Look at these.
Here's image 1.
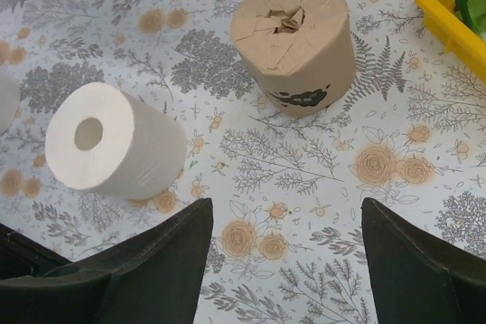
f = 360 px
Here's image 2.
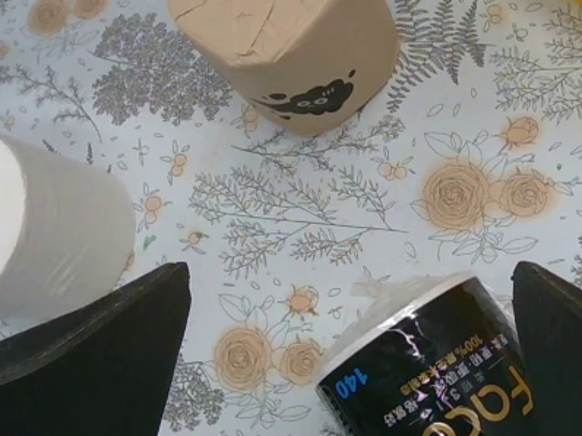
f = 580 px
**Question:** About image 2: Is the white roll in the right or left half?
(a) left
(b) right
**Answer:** (a) left

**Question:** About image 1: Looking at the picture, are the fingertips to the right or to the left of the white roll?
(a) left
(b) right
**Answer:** (b) right

